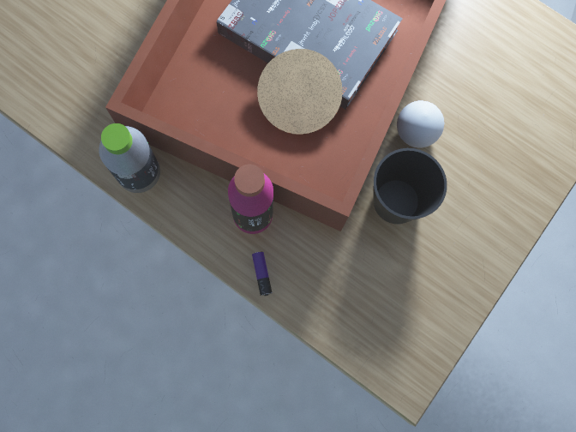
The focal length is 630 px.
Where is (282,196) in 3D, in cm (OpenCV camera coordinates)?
(-0.7, -2.2, 73.5)

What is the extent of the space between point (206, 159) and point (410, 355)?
0.33 metres

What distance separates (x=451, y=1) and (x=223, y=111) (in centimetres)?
34.1

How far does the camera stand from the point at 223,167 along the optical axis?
73.1cm

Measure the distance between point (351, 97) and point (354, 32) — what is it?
0.268 feet

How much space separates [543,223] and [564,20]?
284mm

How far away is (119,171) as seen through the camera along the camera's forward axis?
687mm

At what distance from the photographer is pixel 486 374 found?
54.10 inches

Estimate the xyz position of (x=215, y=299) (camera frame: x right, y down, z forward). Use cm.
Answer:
(-16.0, 18.4, 139.4)

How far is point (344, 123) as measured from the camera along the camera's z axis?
796 mm

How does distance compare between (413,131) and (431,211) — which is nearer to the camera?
(431,211)

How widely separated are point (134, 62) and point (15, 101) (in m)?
0.18

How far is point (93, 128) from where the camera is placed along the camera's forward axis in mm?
787

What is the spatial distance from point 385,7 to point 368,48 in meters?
0.09

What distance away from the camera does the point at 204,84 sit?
31.58 inches

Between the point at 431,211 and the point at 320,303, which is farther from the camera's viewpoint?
the point at 320,303

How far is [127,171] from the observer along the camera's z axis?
68.7 cm

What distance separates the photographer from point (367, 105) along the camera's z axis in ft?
2.63

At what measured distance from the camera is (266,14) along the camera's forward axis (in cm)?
79.6

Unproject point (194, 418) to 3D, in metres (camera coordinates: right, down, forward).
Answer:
(-0.198, 0.427, 1.334)
